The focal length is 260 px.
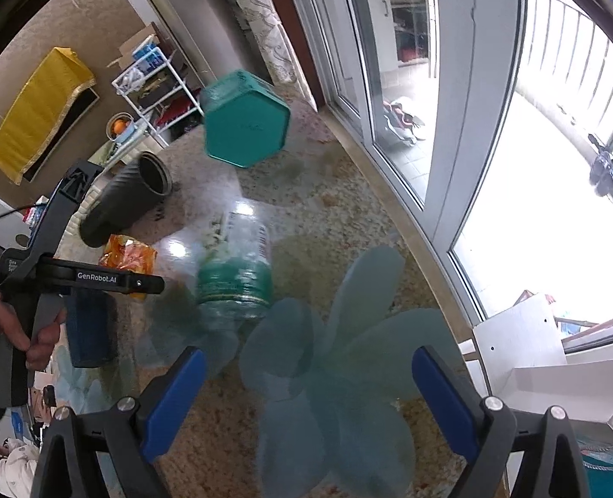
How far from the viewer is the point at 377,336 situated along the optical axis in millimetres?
198

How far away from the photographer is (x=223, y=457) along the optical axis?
0.18 meters

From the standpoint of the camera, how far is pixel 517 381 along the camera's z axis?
0.28 metres

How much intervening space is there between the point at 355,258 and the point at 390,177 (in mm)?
1026

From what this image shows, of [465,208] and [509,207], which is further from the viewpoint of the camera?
[465,208]

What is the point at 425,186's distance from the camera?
3.560ft

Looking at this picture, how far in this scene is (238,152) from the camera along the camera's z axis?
0.30 meters

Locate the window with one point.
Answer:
[393, 67]

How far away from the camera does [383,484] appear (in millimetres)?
140

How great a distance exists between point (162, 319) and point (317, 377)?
0.19 meters

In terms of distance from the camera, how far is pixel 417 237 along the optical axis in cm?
100.9

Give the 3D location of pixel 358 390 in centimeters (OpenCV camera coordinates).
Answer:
(4.1, 11.0, 18.3)

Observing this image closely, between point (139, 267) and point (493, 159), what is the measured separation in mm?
634

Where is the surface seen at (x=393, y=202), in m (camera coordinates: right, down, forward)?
(0.384, -0.211, 1.113)

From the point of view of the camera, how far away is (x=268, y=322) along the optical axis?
22.8 cm

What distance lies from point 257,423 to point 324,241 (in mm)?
178

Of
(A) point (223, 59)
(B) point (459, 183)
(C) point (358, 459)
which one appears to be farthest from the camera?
(A) point (223, 59)

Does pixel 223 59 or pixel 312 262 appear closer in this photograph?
pixel 312 262
